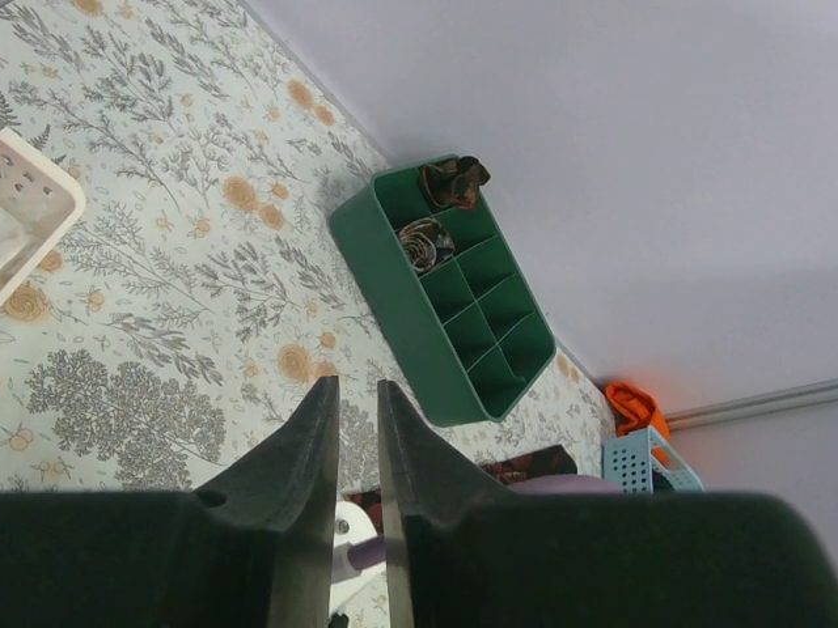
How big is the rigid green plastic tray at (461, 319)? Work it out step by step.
Actual size ≈ 31.0 cm
Edge pixels: (385, 172), (509, 411)
Size in pixels = √((509 - 385)² + (411 - 172)²) = 269 px
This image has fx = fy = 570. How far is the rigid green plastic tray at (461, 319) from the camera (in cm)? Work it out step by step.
Depth = focal length × actual size / size in pixels = 570 × 31.0 / 269 = 65.7 cm
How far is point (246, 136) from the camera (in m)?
0.606
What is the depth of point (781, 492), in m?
0.905
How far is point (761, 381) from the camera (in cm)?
96.3
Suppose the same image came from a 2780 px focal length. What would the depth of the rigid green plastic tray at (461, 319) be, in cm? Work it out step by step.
Depth = focal length × actual size / size in pixels = 2780 × 31.0 / 269 = 320.4 cm
